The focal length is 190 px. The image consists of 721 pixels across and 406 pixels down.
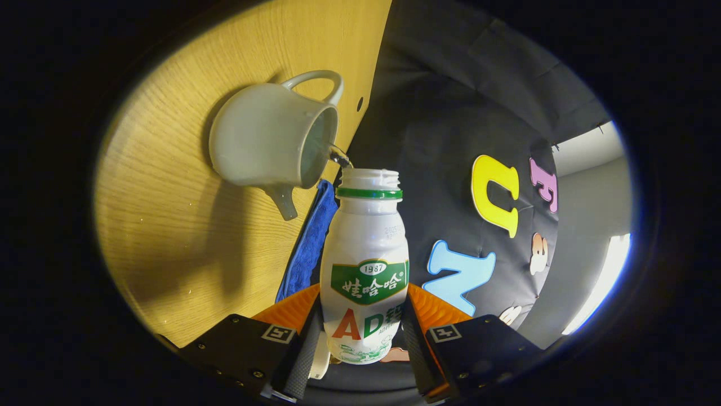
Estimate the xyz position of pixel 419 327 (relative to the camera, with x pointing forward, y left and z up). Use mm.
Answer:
(71, -30, -71)

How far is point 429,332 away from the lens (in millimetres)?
60

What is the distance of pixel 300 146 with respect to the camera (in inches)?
3.17

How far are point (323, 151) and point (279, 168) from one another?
49 millimetres

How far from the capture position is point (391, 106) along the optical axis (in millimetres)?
556

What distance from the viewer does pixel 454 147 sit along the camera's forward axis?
22.49 inches

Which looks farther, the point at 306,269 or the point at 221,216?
the point at 306,269

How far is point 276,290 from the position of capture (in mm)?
316

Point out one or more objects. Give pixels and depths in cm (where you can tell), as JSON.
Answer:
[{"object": "blue cloth", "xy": [308, 248], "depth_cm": 39.3}, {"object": "white water bottle", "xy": [365, 265]}, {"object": "pale wooden worktop", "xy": [169, 225]}, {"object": "white teapot", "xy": [270, 141], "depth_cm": 7.9}]

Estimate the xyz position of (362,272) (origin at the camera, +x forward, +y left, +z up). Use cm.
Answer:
(8.4, 0.0, -3.6)

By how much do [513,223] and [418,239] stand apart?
1.438 ft

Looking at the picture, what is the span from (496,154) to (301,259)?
2.770ft

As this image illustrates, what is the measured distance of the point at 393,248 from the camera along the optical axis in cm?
9.0

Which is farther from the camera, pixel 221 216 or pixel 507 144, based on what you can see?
pixel 507 144

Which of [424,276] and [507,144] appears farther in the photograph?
[507,144]

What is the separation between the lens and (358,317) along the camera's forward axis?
0.09m

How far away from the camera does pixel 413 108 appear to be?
0.56 m

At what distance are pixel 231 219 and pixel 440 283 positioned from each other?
556 millimetres
